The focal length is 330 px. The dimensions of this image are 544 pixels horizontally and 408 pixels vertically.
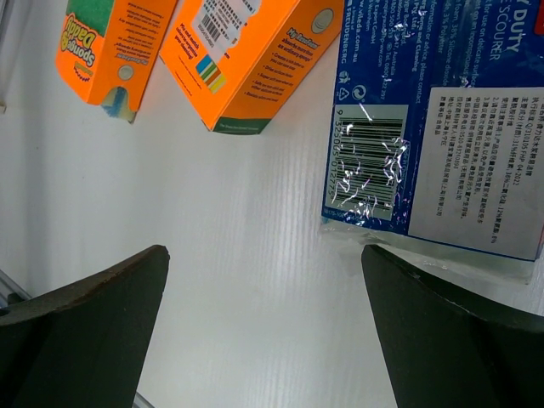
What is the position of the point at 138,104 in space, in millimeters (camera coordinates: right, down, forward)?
(-121, -94, 302)

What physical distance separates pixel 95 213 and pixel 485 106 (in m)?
0.378

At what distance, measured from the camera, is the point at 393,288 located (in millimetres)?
113

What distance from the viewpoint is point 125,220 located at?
1.098 ft

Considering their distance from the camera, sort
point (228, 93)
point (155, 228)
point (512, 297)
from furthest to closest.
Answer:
point (155, 228) > point (228, 93) > point (512, 297)

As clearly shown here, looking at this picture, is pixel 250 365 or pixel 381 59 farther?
pixel 250 365

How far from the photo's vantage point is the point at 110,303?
3.89 inches

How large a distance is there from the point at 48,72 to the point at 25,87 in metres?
0.078

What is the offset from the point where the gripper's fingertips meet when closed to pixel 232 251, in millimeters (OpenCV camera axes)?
(-26, 13, 104)

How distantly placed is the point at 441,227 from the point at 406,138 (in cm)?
3.2

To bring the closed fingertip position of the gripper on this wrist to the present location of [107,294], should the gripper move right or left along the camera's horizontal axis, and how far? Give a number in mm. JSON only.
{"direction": "left", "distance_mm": 45}

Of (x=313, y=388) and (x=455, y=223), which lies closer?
(x=455, y=223)

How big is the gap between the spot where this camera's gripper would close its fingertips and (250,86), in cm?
9.1

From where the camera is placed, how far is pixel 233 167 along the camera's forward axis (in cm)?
24.5

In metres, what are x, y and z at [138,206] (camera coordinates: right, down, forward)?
(-0.129, -0.001, 0.320)

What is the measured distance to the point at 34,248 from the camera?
0.484 metres

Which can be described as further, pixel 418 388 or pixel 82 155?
pixel 82 155

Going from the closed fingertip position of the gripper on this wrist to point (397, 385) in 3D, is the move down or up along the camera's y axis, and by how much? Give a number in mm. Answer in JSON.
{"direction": "down", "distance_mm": 39}

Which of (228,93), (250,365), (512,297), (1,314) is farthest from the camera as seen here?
(250,365)

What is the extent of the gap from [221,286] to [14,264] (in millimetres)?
470

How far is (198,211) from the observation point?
0.271 meters

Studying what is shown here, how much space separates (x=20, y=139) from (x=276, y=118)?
454 mm

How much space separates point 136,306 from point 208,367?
0.191 meters

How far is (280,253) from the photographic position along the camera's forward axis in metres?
0.227

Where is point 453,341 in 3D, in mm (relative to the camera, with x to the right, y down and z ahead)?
(41, 30, 75)

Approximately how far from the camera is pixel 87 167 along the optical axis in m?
0.371

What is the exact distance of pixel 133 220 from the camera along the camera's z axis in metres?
0.327
